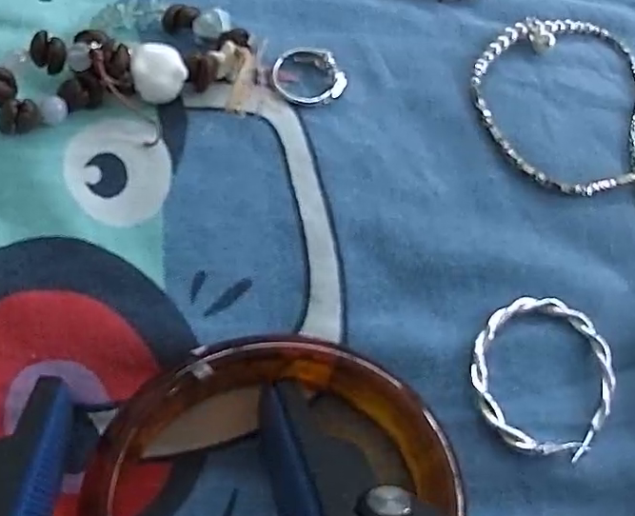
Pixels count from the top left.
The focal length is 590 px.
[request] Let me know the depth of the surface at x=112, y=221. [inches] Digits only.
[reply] 5.1
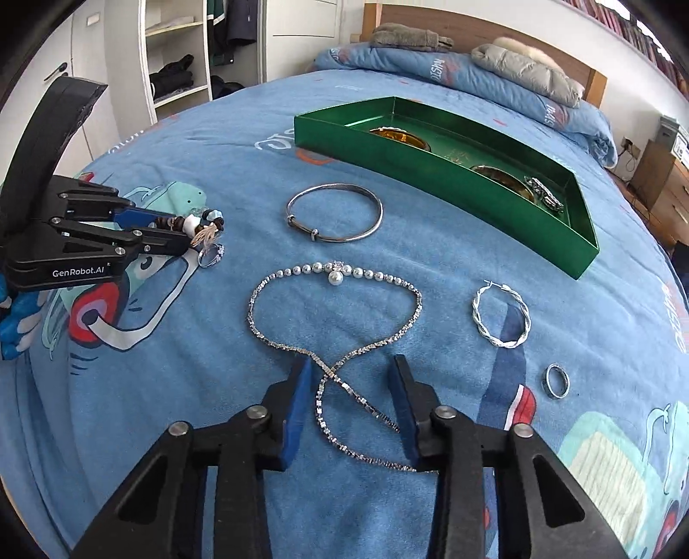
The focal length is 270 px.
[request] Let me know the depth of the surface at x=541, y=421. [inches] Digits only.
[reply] 3.9
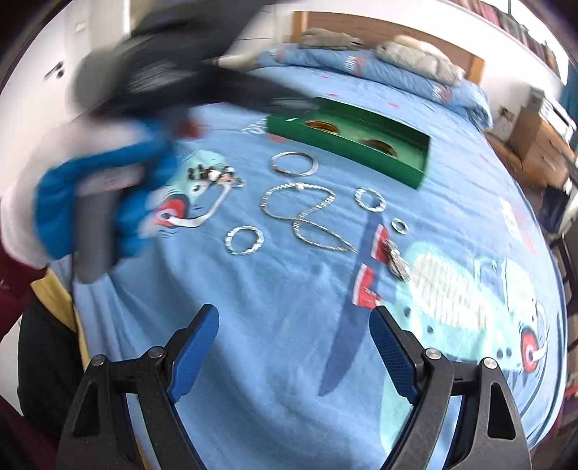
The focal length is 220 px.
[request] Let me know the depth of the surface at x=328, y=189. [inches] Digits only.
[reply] 11.4
